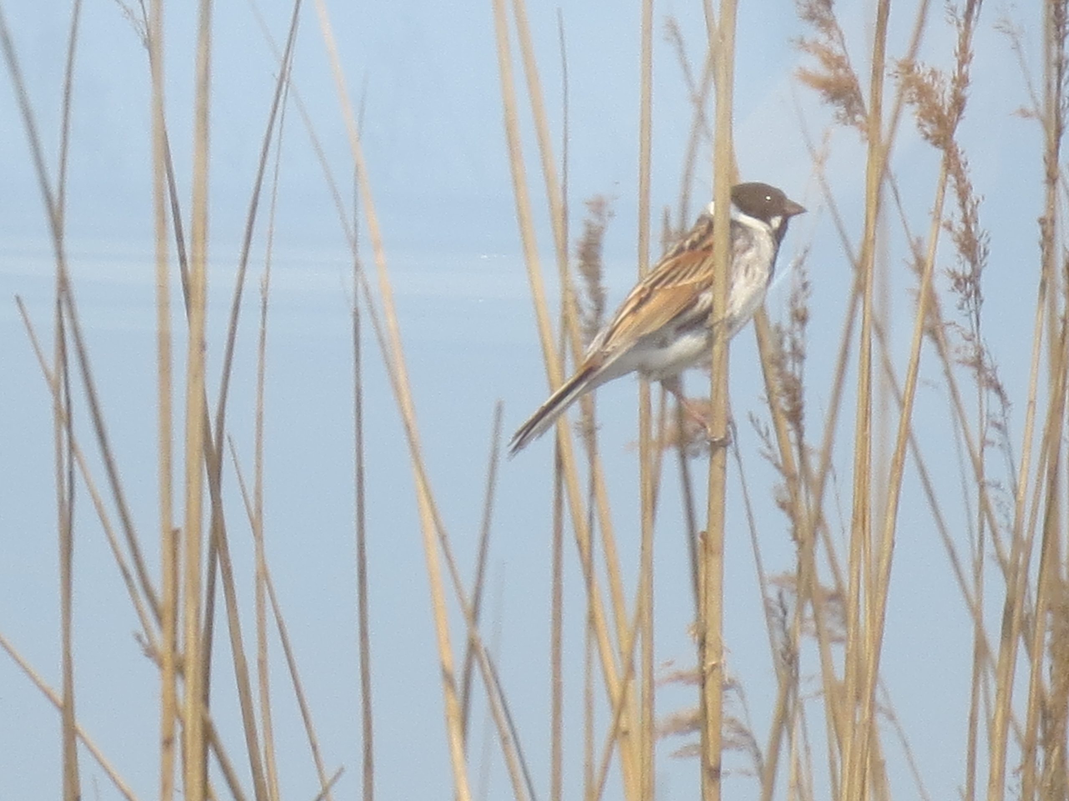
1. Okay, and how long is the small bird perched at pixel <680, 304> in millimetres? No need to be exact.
138mm
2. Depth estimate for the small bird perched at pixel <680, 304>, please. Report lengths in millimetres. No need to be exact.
789mm
